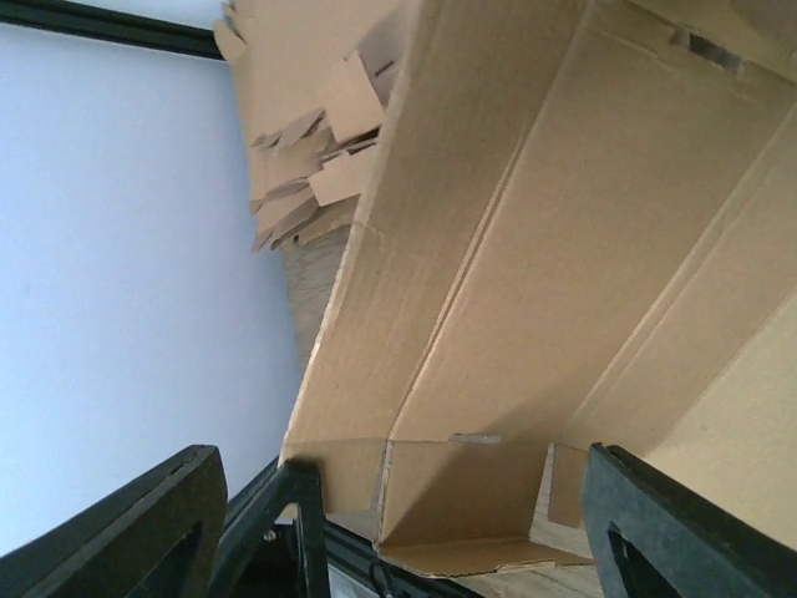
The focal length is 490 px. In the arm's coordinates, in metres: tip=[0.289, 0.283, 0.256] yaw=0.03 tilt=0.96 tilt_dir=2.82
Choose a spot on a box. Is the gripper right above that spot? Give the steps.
Box: pixel (570, 248)
Going straight down, the gripper lands at: (777, 332)
Error right in the image: about -0.033 m
Error up in the image: about 0.040 m
Image right, in the arm's axes = (cos(yaw), sin(yaw)) = (cos(0.03), sin(0.03)) = (1.000, 0.030)
Image up, in the arm's axes = (-sin(yaw), cos(yaw)) = (-0.030, 1.000)
Move = error right * image right + error up * image up = -0.033 * (1.000, 0.030) + 0.040 * (-0.030, 1.000) = (-0.034, 0.039) m
Goal = tip + move = (0.289, 0.283) + (-0.034, 0.039) = (0.255, 0.322) m
Length of the move = sqrt((-0.034)^2 + 0.039^2) = 0.052 m
Lined up (within 0.02 m)? 0.052 >= 0.02, so no
